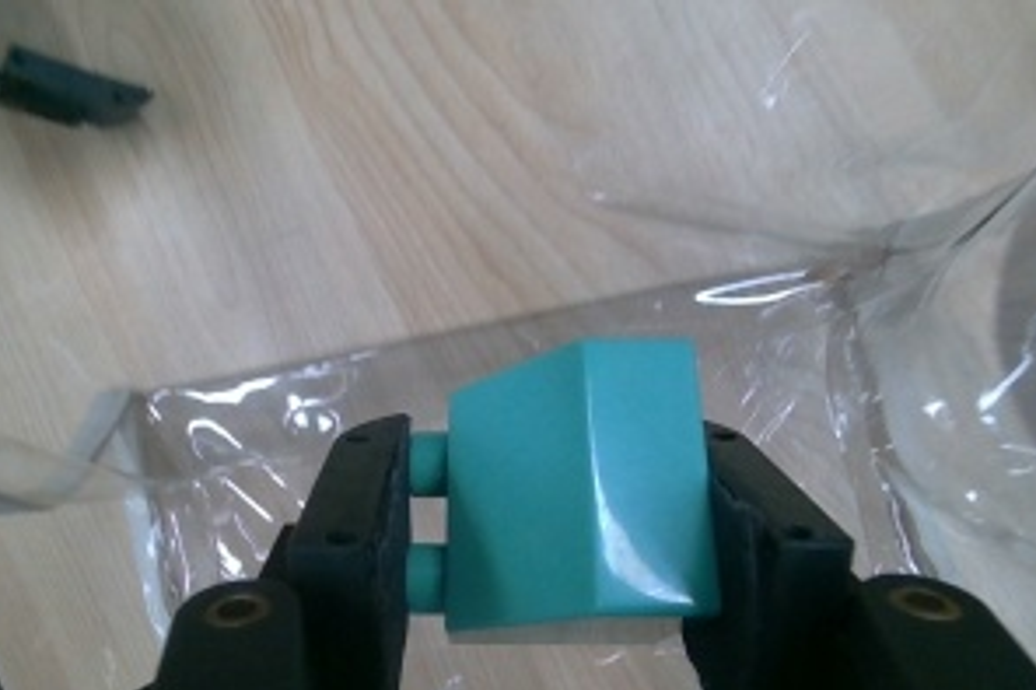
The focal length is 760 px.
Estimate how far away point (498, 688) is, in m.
0.241
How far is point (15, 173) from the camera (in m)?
0.251
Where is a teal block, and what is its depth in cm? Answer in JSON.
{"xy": [579, 471], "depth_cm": 8.4}
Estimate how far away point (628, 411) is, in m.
0.087
